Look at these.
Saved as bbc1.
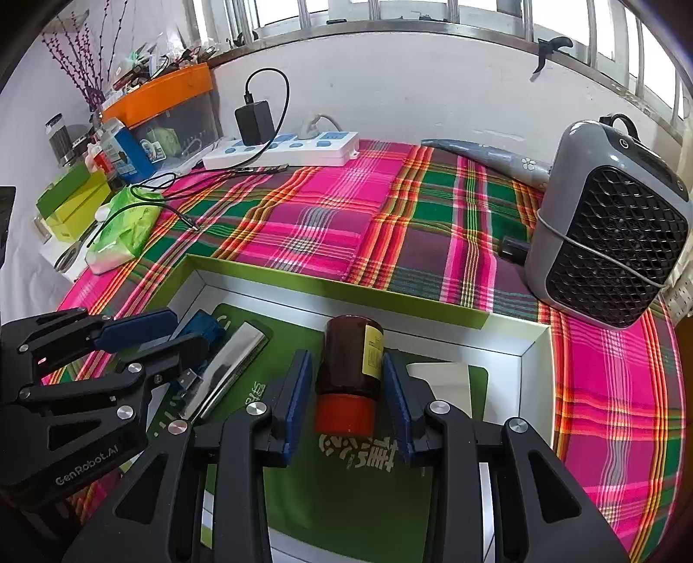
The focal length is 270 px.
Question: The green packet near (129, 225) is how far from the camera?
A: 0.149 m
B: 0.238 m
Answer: B

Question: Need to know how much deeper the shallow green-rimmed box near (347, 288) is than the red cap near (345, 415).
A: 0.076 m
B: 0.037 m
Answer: B

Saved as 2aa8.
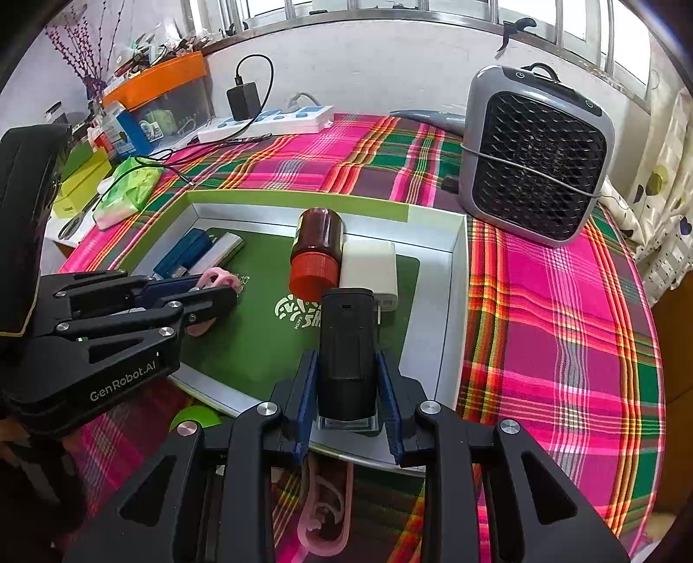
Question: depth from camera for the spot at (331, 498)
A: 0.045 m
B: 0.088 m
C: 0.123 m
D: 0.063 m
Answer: B

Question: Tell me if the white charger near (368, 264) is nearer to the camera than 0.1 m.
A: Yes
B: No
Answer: B

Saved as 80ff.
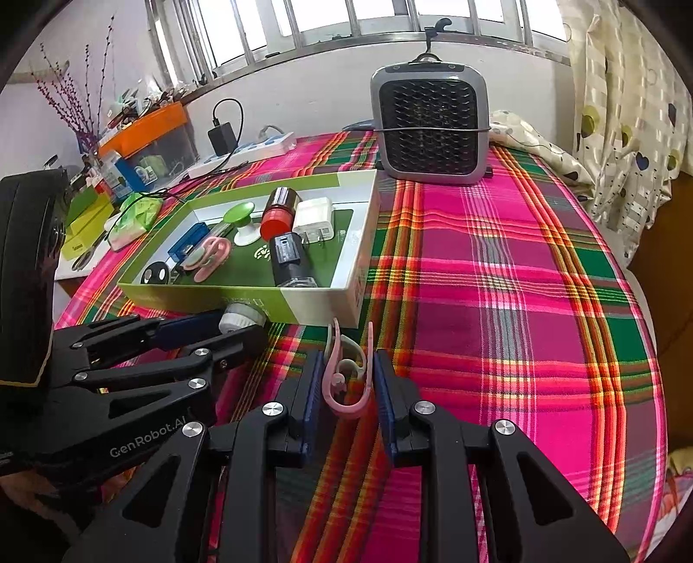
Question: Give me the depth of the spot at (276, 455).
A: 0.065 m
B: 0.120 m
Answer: A

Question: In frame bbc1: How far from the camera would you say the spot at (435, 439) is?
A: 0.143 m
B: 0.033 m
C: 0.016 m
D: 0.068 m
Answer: D

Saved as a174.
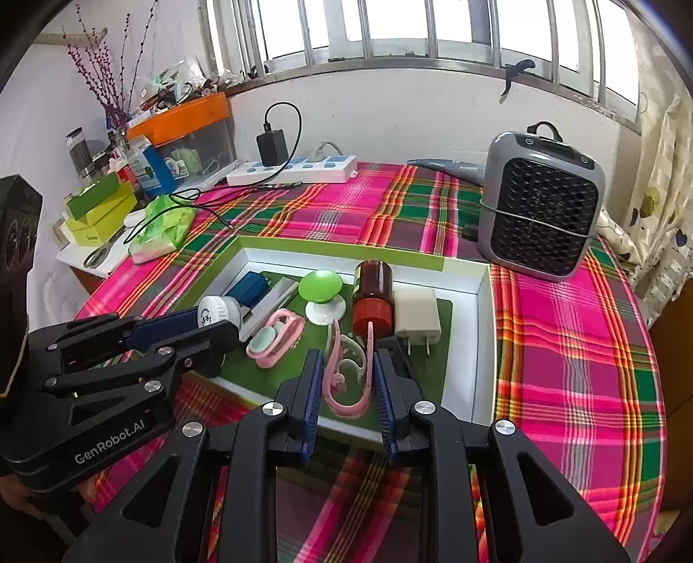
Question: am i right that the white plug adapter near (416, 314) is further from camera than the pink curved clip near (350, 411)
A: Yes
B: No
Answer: A

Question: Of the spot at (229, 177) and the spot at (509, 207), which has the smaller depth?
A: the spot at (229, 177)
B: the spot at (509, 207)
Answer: B

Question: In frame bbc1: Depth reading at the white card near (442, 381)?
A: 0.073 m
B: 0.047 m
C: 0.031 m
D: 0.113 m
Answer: D

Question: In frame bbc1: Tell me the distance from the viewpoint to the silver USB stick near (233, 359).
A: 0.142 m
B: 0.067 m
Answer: A

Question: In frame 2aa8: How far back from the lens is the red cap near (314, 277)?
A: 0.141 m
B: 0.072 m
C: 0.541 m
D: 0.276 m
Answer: A

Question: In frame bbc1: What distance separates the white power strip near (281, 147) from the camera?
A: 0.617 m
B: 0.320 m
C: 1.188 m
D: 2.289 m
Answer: B

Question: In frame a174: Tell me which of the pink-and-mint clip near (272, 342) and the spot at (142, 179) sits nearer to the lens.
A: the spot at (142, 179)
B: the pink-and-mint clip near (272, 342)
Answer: B

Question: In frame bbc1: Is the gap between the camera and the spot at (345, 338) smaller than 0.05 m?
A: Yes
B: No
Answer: B

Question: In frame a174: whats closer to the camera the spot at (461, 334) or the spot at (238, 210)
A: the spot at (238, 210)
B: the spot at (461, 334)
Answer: B

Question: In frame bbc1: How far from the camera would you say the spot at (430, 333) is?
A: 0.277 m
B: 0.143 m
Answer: B

